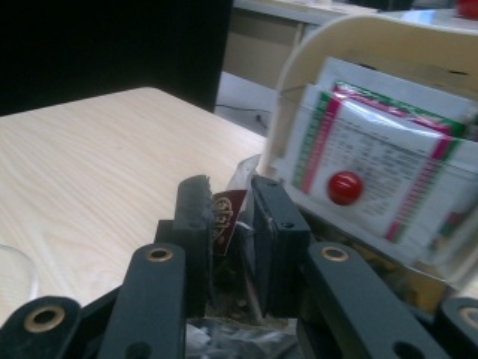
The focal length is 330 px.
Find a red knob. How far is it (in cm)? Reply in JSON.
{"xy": [345, 186], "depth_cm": 15.9}
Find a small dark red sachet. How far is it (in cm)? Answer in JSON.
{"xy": [224, 217], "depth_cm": 10.2}
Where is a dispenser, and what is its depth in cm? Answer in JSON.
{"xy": [405, 150], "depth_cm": 14.4}
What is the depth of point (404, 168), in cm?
14.7
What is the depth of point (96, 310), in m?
0.064
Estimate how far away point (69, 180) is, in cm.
37.4
